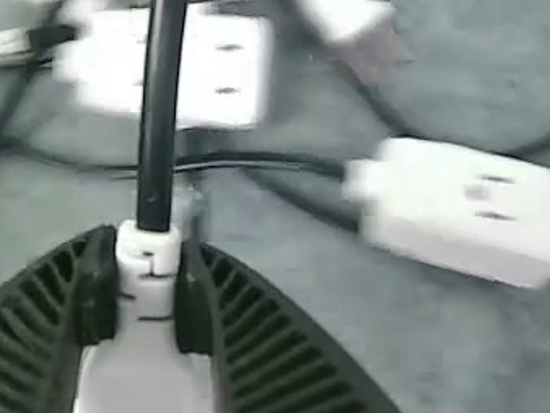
> Pixel x=100, y=78 is how far from the camera? A rough figure will do.
20 centimeters
> What's the distance to pixel x=196, y=251 from the camera position? A rough figure will do.
12 centimeters
> From the camera, how far is pixel x=365, y=226? A rough figure will do.
23 centimeters
> How far apart, point to point, are pixel x=427, y=168 and pixel x=100, y=78? A rough figure will do.
10 centimeters
> Depth reading at pixel x=77, y=217? A rough figure will do.
23 centimeters
> Would you say pixel x=487, y=4 lies more than 31 centimeters from where the camera is? Return a boolean.
False
> Check whether the distance from the camera to pixel x=427, y=168 exceeds 30 centimeters. Return a boolean.
False
> Range to pixel x=352, y=243? A rough figure will do.
23 centimeters
